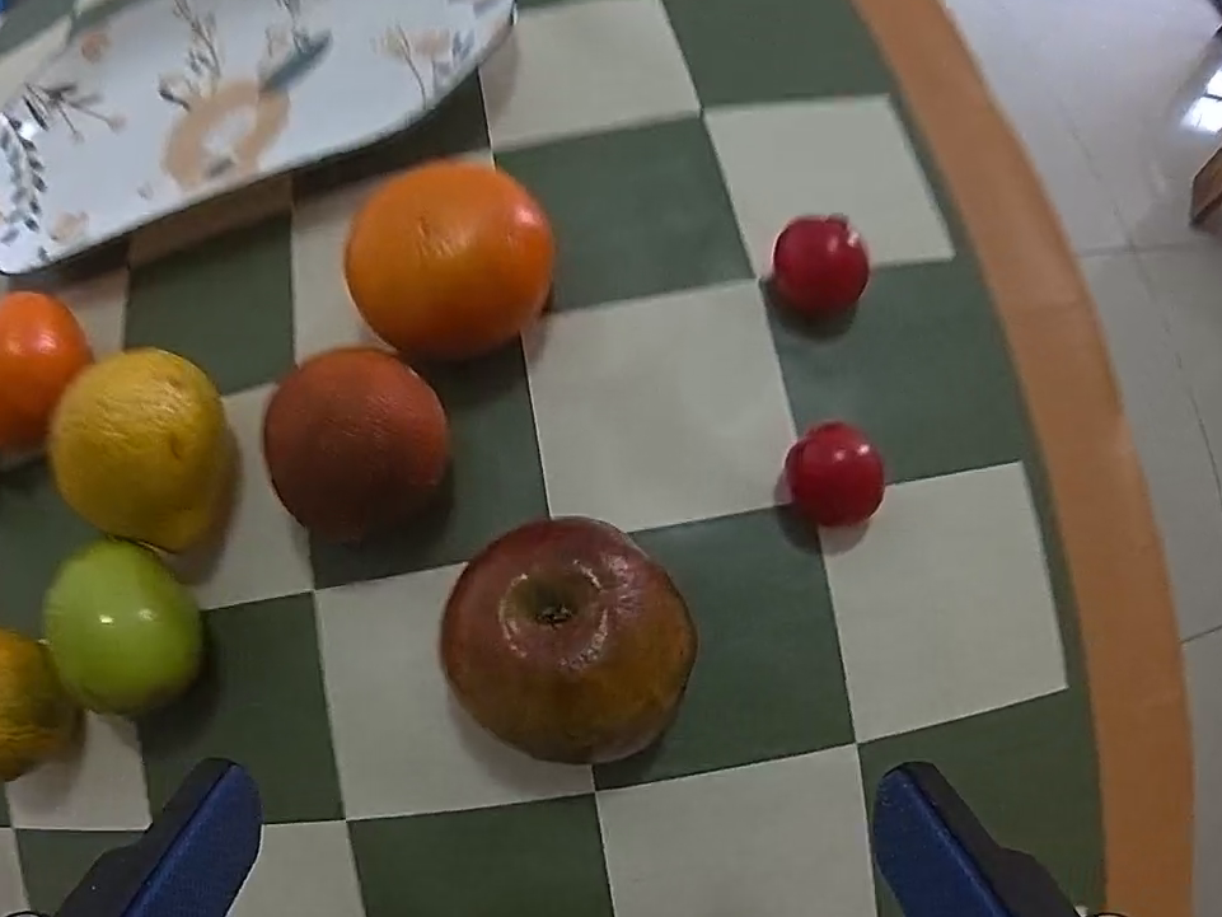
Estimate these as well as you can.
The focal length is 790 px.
Input: A vertical partition drawn in the image halfway between the red-brown apple and the brown fruit at 356,443 splits the picture in two. Which part holds the brown fruit at 356,443: left or right?
Options: right | left
Output: left
Input: If the two objects switched spots, which would shift right in the camera's view, the brown fruit at 356,443 or the red-brown apple?
Options: the red-brown apple | the brown fruit
Output: the brown fruit
Input: If a marble started at the lemon and rolled straight toward the left edge of the photo, would it cross the photo's centre line?
Options: yes | no
Output: no
Input: Which way must the camera pan, right or left, for the lemon to leave the frame without ever passing the middle?
Options: left | right
Output: right
Input: If the left and right halves of the photo were swapped, would the part of the empty patterned oval plate at 239,78 end up in the left half?
Options: yes | no
Output: no
Input: Of the two upright gridlines in a rule-of-thirds overlay, which one, right or left, is more distant from the empty patterned oval plate at 239,78?
Options: left | right
Output: right
